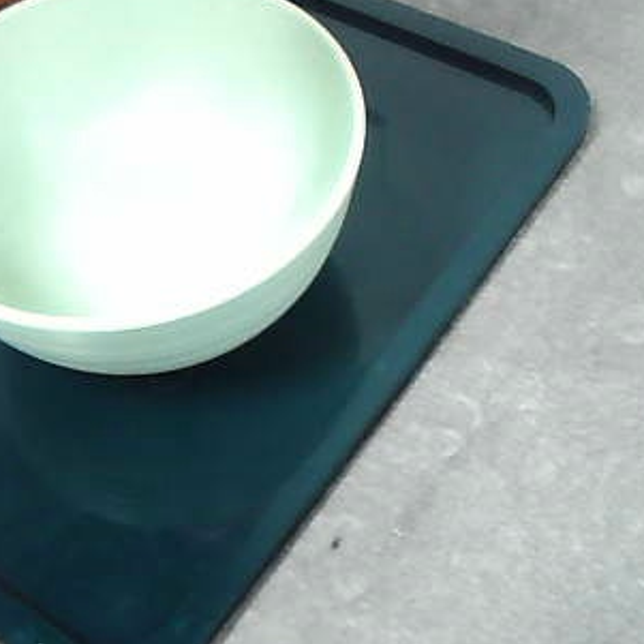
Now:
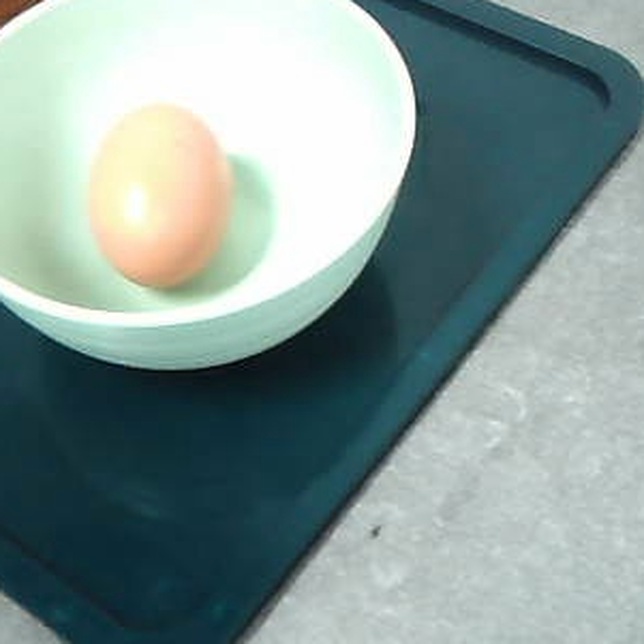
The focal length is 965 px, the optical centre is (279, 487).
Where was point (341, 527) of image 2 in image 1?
[301, 539]
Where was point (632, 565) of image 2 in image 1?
[588, 569]
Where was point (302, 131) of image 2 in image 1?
[253, 148]
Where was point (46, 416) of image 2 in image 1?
[3, 437]
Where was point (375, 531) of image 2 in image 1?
[335, 543]
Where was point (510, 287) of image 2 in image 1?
[462, 298]
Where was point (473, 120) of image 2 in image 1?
[423, 134]
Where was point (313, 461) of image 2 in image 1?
[272, 475]
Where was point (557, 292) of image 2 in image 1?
[509, 301]
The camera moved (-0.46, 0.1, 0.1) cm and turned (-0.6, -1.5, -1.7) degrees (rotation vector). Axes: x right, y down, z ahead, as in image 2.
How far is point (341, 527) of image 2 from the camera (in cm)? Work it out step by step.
Same point in image 1: (301, 539)
Lens distortion: small
With the camera's turn undone = (301, 539) rotated by (0.6, 1.5, 1.7) degrees = (325, 530)
Shift in x = 325 - 341 = -16 px
Pixels from centre = 325 - 279 = 46 px
Depth = (focal length * move right - pixels from centre * move ahead) / shift = (965 * (-0.46) - 46 * 0.1) / (-16) = (-443.9 - 4.6) / (-16) = -448.5 / (-16) = 28.0 cm
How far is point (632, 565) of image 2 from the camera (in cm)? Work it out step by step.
Same point in image 1: (588, 569)
Lens distortion: small
With the camera's turn undone = (588, 569) rotated by (0.6, 1.5, 1.7) degrees = (613, 569)
Shift in x = 613 - 632 = -19 px
Pixels from centre = 613 - 279 = 334 px
Depth = (focal length * move right - pixels from centre * move ahead) / shift = (965 * (-0.46) - 334 * 0.1) / (-19) = (-443.9 - 33.4) / (-19) = -477.3 / (-19) = 25.1 cm
